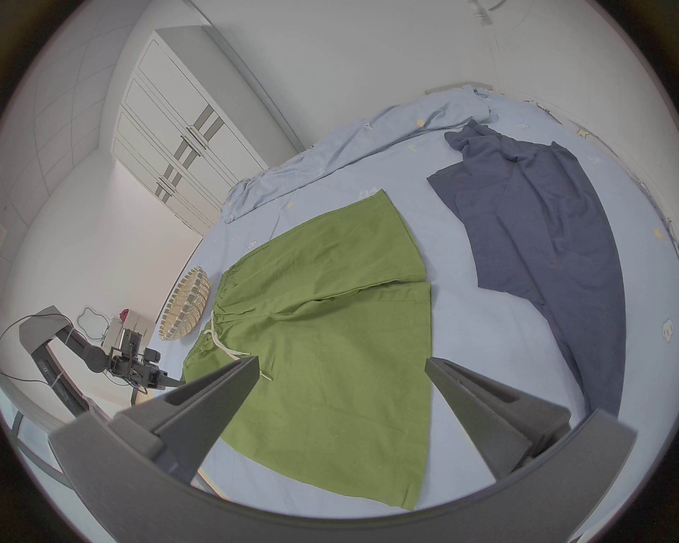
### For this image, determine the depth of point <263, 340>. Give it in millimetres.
312mm

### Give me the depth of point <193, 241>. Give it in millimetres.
2997mm

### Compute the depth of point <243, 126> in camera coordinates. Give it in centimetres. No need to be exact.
98cm

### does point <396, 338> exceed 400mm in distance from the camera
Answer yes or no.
no

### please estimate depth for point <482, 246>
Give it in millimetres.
210mm

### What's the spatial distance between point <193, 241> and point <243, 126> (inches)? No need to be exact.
118in

